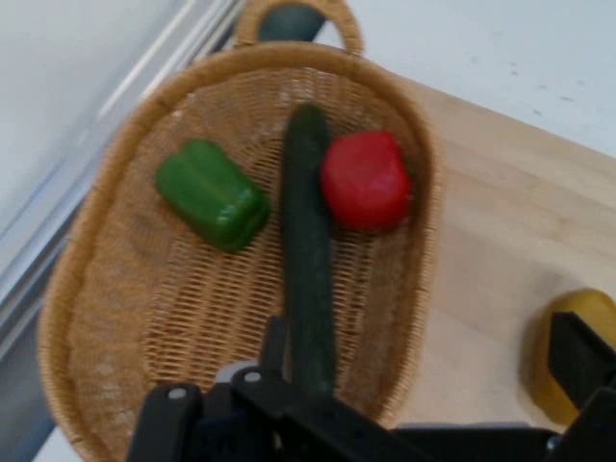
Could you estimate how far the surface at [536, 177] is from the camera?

19.0 in.

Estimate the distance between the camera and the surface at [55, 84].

23.2 in.

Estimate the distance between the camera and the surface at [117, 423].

16.2 in.

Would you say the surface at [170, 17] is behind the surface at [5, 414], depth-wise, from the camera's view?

Yes.

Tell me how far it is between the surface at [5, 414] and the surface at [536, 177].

19.2 in.

